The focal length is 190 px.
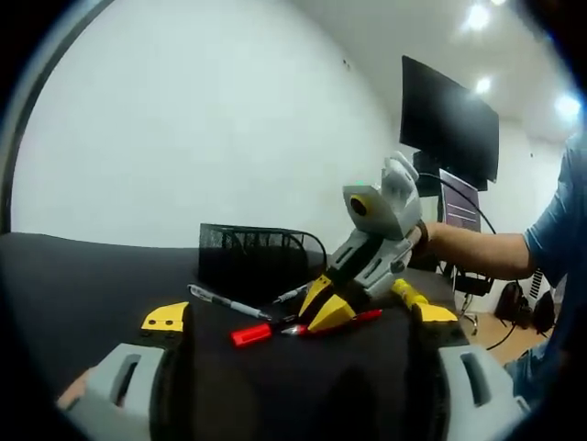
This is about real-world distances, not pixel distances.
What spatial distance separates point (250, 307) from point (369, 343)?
156mm

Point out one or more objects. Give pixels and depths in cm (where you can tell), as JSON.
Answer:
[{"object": "silver-grey pen", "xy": [228, 303], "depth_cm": 22.3}, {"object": "black table", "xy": [83, 276]}, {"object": "red-capped marker", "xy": [250, 333], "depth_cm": 15.8}, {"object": "black mesh holder", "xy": [249, 249]}]

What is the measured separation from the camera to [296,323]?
0.20 meters

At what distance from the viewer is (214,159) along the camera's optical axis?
23.95 inches

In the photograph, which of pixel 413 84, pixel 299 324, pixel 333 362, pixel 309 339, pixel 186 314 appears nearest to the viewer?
pixel 186 314

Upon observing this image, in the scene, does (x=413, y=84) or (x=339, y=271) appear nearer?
(x=339, y=271)

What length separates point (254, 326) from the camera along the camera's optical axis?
189mm

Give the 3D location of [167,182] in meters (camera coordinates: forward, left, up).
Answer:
(0.491, 0.398, 0.117)

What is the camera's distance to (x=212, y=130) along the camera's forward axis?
58.5 cm

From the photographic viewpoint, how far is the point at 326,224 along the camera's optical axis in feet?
3.74

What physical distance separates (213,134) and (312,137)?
1.875ft

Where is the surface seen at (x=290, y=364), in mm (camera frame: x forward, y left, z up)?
(131, 6, -120)

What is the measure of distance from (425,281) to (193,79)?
96.7 centimetres

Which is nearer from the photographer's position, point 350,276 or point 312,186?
point 350,276

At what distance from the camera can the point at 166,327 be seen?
0.06 metres

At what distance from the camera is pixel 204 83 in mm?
519

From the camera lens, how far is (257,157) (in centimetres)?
74.9

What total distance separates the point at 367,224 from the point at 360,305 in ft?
0.29
